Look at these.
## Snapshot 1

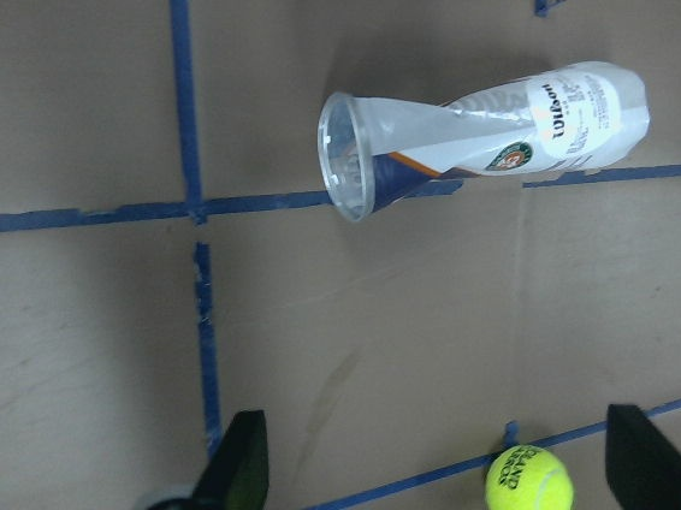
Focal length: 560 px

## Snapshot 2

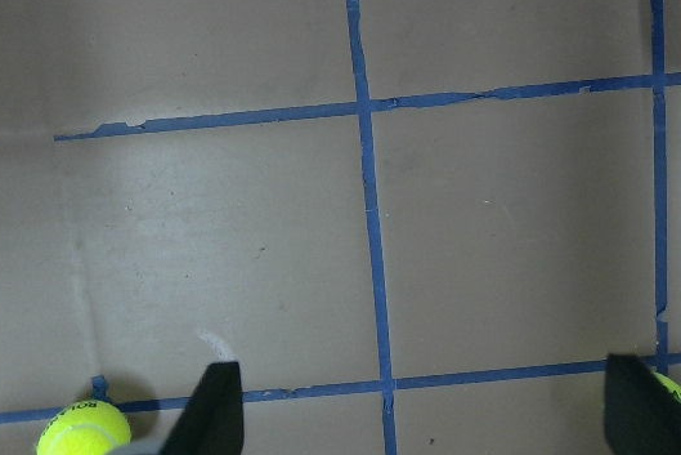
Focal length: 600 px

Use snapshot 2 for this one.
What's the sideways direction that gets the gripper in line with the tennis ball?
left

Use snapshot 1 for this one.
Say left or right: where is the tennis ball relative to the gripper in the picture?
right

